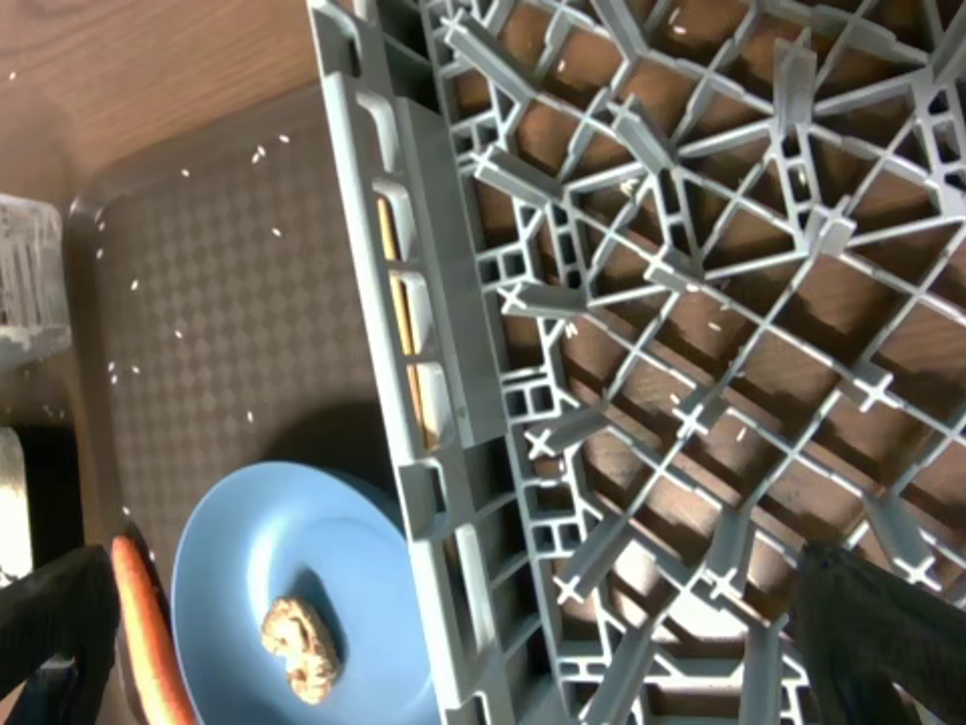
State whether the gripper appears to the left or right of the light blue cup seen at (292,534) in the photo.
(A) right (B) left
(A) right
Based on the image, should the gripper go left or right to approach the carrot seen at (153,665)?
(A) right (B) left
(B) left
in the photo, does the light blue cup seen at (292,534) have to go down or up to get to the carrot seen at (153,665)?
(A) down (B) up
(A) down
